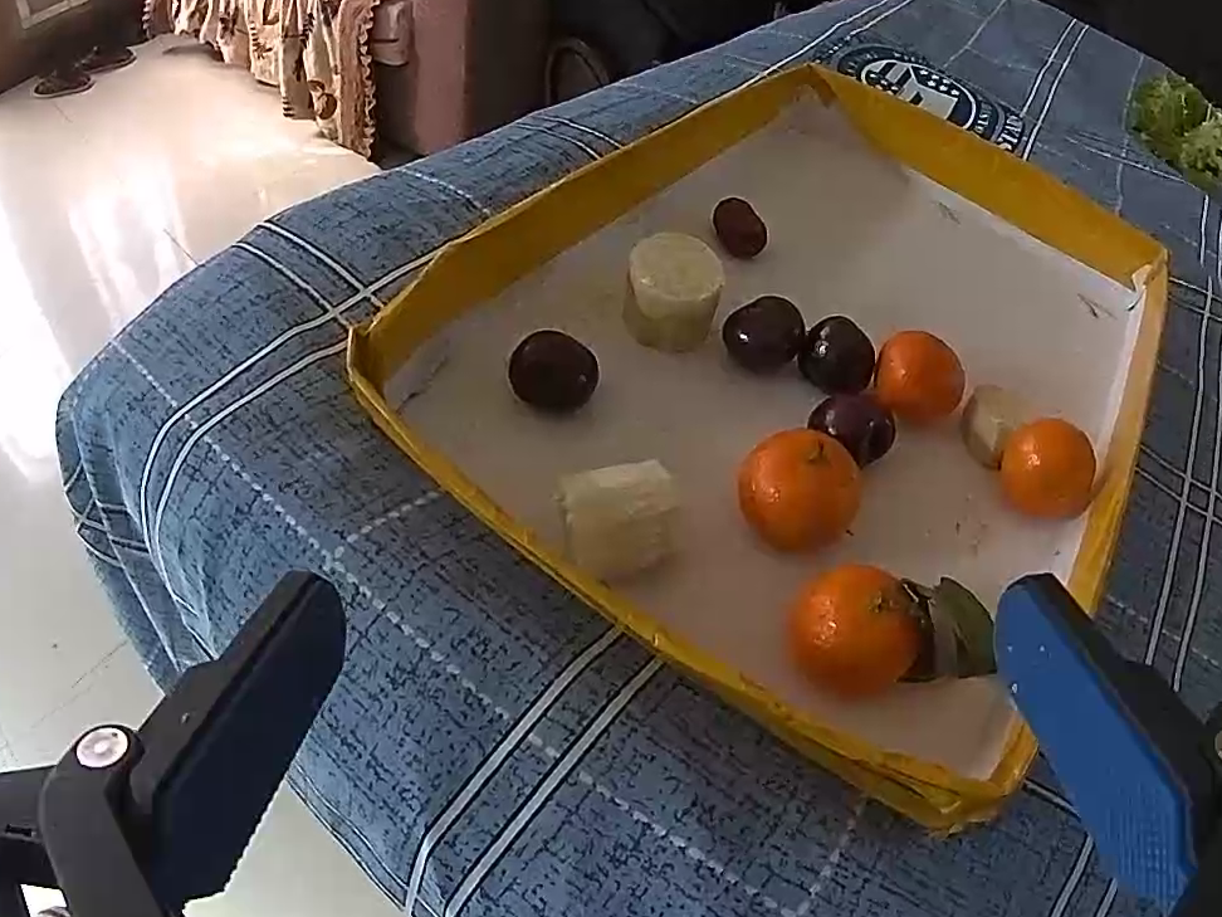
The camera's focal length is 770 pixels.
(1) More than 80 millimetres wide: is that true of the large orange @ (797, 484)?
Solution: No
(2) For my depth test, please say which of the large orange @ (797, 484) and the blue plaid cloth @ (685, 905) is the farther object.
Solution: The large orange
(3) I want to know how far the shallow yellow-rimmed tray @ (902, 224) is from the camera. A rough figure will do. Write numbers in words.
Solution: Three hundred seventy-five millimetres
